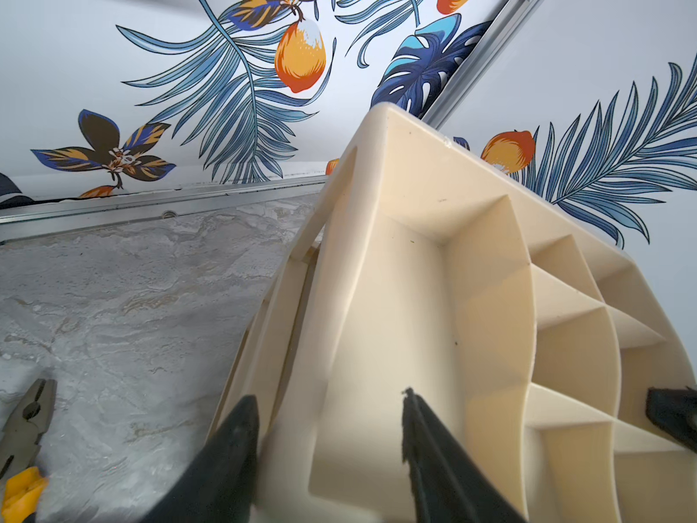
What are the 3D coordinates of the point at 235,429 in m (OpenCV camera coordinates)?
(-0.030, 0.041, 0.077)

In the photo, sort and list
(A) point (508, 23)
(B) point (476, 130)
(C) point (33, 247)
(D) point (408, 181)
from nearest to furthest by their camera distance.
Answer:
(D) point (408, 181) → (C) point (33, 247) → (A) point (508, 23) → (B) point (476, 130)

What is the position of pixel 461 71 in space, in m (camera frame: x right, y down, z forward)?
(0.199, -0.317, 0.516)

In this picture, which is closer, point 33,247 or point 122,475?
point 122,475

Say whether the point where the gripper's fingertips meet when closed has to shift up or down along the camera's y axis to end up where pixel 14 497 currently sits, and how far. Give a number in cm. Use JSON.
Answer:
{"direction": "down", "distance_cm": 10.4}

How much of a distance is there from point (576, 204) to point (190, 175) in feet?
1.934

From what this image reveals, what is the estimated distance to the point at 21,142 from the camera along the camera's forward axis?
264 mm

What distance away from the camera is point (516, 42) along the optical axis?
0.460 metres

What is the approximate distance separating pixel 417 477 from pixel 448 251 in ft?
0.462

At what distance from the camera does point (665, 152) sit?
0.388m

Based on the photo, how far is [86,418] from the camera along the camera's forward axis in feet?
0.792

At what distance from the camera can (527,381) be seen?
0.145 meters

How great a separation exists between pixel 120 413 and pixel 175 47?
0.326m

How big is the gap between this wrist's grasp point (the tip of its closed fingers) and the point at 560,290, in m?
0.147

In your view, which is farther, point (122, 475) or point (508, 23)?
point (508, 23)

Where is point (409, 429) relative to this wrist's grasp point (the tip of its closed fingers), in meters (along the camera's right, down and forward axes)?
(0.024, 0.003, -0.003)

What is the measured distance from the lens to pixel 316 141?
0.502 m

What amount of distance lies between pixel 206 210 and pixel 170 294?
12.6 cm

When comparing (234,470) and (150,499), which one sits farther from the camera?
(150,499)

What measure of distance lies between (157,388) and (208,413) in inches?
2.11

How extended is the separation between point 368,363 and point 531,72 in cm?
53.0

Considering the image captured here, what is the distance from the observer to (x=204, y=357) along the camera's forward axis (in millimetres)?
308

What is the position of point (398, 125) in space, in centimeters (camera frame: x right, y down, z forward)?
(2.7, -6.9, 15.6)

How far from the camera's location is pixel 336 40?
1.171ft

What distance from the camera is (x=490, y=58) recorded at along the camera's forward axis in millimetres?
483

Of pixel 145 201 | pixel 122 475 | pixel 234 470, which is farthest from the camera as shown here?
pixel 145 201

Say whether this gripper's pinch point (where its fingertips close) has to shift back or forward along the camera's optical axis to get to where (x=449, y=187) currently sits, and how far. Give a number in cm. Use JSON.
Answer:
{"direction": "forward", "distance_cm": 8.3}
